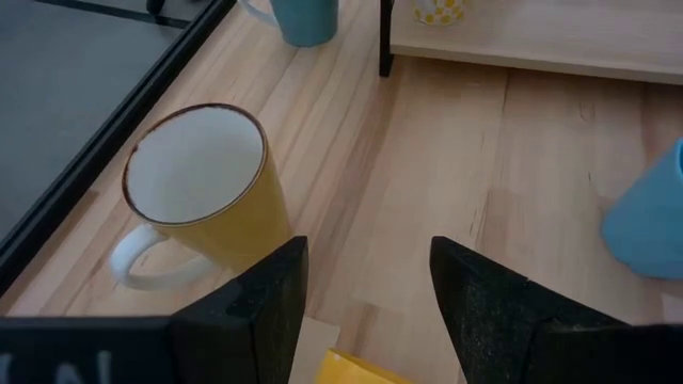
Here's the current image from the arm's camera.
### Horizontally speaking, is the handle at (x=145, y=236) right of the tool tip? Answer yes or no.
No

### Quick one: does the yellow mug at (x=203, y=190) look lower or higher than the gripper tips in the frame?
Higher

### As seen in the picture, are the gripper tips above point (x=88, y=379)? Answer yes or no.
Yes

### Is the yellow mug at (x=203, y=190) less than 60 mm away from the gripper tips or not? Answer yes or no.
No

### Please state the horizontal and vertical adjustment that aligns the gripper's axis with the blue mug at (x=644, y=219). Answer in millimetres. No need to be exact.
207 mm to the right, 45 mm down

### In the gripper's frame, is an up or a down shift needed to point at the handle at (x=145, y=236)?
Down

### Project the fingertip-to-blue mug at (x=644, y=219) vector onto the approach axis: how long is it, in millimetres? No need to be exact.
132 mm

